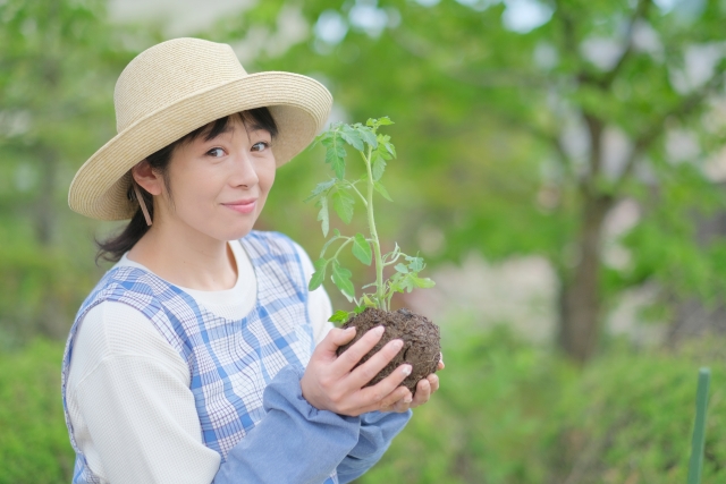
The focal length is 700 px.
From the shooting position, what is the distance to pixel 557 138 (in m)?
5.53

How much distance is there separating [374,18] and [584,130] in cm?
200

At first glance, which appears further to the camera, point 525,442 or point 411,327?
point 525,442

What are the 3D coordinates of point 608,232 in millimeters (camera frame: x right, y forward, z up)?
(2008, 5742, 74)

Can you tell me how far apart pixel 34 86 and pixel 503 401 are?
358 centimetres

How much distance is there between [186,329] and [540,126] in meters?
4.53

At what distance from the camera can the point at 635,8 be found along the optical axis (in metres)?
4.66

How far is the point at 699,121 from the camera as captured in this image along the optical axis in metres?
4.83

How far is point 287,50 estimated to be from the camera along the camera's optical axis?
484cm

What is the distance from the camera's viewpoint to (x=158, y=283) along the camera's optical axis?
1.59 m

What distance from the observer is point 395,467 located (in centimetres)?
320

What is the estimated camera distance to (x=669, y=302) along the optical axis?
584 centimetres

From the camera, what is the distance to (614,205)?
5227mm

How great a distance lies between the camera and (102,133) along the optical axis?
668cm

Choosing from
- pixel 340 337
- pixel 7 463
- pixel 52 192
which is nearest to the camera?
pixel 340 337

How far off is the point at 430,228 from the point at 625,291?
4.04 metres

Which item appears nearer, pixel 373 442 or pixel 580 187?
pixel 373 442

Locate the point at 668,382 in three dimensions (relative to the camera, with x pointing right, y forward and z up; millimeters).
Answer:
(1265, 2906, -582)

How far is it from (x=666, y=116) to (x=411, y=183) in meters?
3.06

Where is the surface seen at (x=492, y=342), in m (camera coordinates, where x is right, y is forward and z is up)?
(1.12, 6.03, -0.87)

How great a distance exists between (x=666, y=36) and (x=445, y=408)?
9.25 feet

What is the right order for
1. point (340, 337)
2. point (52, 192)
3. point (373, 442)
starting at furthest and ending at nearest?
point (52, 192), point (373, 442), point (340, 337)

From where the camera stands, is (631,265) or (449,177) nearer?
(631,265)
